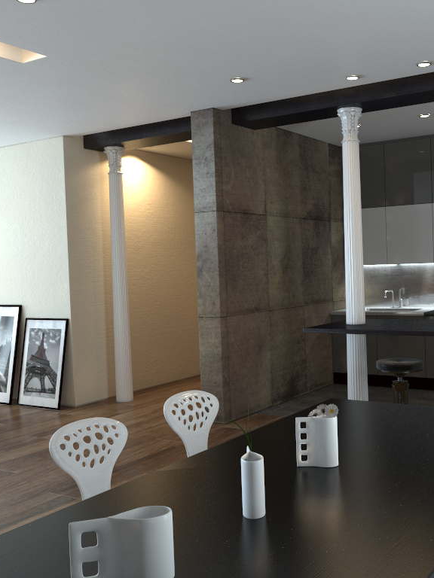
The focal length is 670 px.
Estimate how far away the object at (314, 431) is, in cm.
253.4
